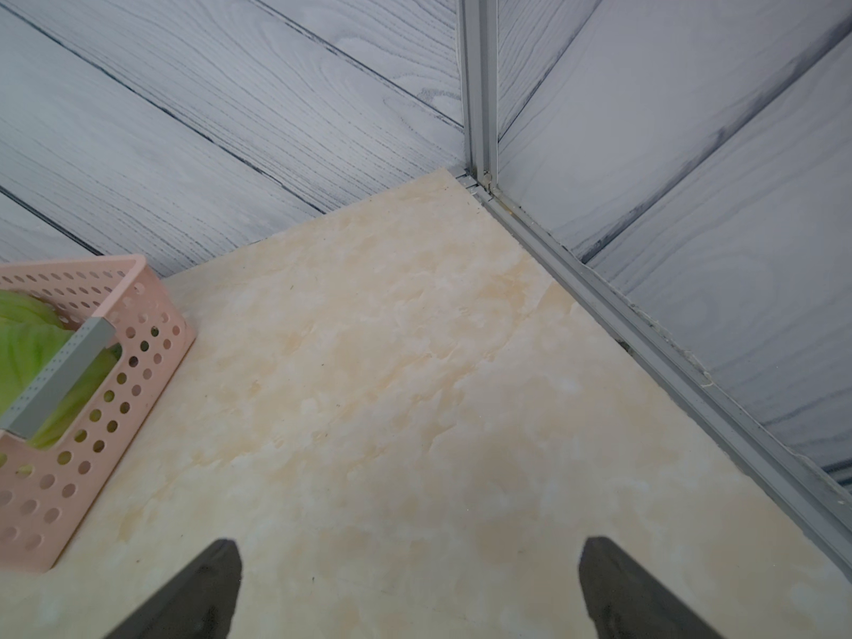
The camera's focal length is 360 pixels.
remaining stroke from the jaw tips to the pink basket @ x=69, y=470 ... 10.0 cm
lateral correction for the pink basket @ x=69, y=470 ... 21.5 cm left
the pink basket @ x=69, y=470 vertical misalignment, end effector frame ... 8.5 cm down
